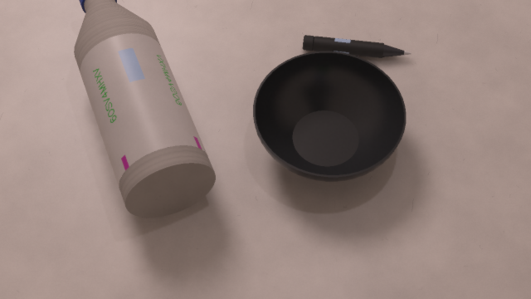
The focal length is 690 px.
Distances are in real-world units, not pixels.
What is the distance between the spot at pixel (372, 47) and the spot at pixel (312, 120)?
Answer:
~86 mm
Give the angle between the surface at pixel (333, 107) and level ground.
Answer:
~33 degrees
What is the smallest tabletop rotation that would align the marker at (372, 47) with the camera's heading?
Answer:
~82 degrees
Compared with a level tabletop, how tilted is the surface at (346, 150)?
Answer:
~0 degrees
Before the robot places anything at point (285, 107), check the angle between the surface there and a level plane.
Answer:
~40 degrees
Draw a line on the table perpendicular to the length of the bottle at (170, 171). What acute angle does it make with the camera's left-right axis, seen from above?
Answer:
~22 degrees
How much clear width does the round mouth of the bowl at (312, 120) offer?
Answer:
~111 mm
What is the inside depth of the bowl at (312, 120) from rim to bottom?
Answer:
~38 mm
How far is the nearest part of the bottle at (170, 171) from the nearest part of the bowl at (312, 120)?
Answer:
~40 mm
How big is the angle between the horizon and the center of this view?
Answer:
~58 degrees
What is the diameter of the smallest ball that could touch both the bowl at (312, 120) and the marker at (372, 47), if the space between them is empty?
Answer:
~36 mm
